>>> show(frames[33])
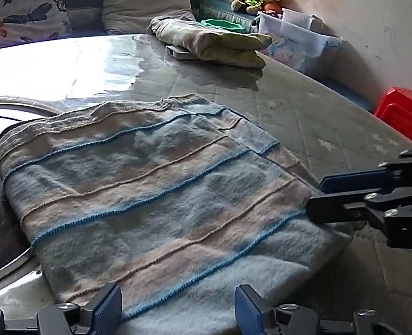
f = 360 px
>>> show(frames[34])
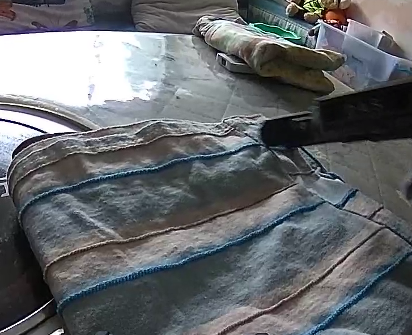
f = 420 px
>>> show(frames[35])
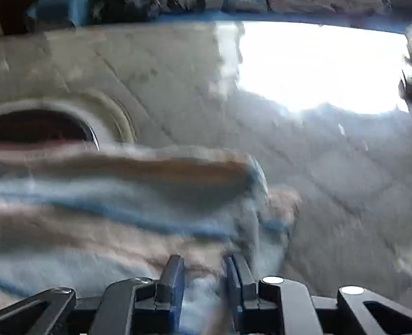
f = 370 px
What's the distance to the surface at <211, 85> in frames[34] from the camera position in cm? approx. 49.5 cm
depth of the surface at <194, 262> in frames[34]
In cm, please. approx. 20.3 cm
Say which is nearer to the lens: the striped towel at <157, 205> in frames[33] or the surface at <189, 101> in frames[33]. the striped towel at <157, 205> in frames[33]
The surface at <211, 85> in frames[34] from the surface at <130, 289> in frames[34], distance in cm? approx. 35.5 cm
